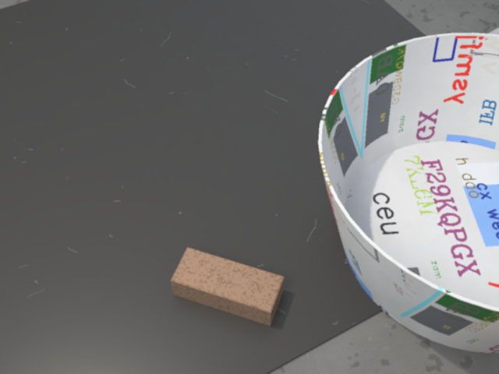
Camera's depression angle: 51°
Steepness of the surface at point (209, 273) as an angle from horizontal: 0°
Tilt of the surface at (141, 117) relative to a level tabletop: 0°
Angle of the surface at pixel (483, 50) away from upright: 13°
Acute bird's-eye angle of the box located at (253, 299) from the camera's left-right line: 20°
